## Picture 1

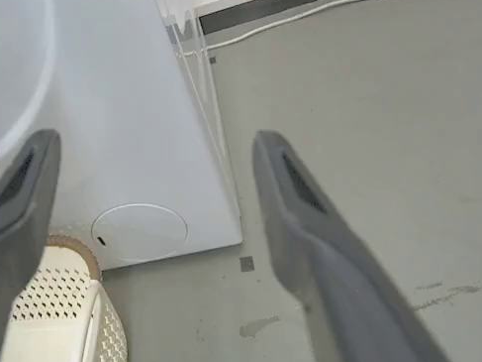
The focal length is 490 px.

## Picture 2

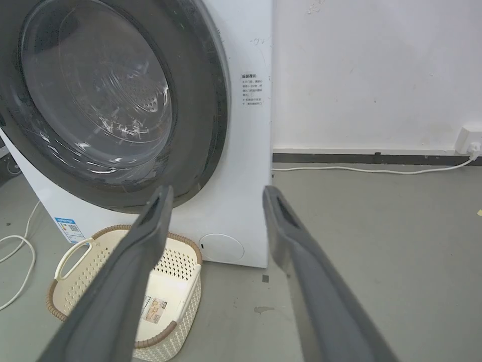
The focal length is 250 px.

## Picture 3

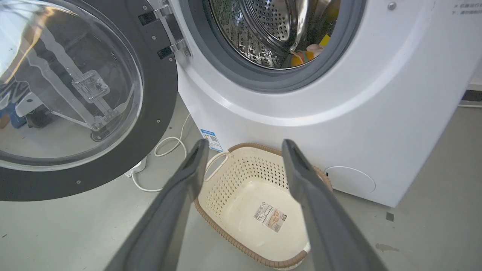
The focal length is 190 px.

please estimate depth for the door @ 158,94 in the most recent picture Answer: 0.440 m
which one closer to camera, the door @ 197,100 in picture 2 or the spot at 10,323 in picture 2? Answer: the door @ 197,100 in picture 2
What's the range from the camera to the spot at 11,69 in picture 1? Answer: 0.407 m
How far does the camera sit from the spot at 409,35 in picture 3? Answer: 0.225 m
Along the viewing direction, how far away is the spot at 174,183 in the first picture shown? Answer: 0.523 m
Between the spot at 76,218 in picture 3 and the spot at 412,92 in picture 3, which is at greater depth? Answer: the spot at 76,218 in picture 3
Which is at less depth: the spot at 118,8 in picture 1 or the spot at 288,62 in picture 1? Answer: the spot at 118,8 in picture 1
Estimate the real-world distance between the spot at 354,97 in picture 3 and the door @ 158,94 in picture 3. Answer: 0.413 m
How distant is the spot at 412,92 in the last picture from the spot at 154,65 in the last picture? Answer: 0.476 m
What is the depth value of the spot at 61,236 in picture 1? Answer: 0.514 m
